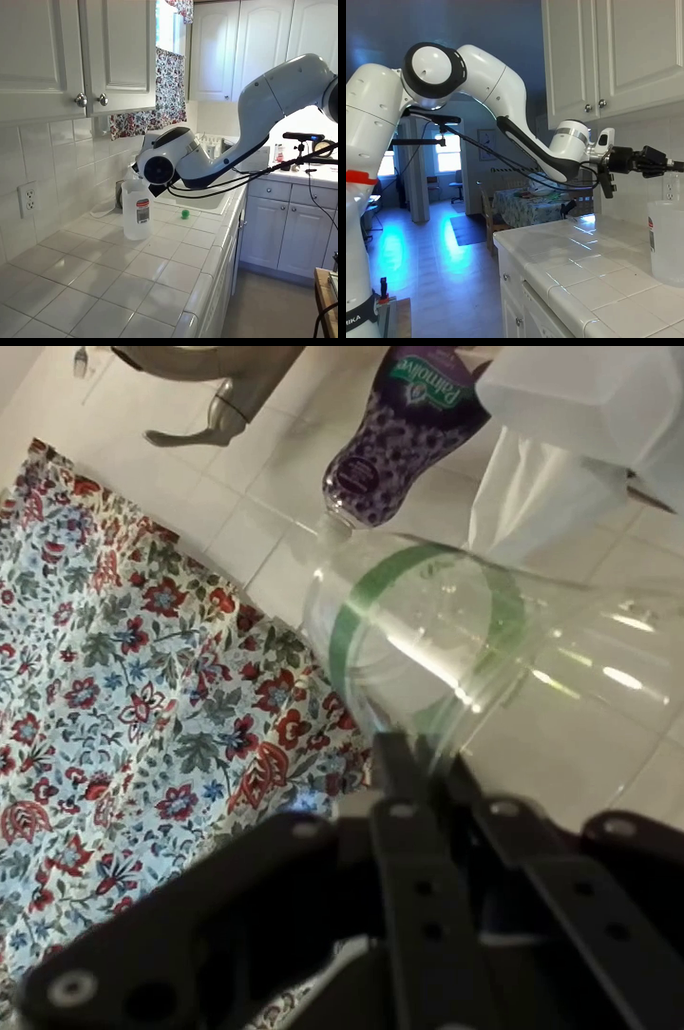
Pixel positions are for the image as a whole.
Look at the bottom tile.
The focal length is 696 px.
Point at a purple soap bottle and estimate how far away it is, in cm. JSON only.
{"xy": [399, 437], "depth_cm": 56.6}
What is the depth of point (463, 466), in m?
0.643
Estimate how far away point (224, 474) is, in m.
0.976
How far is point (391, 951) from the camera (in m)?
0.082
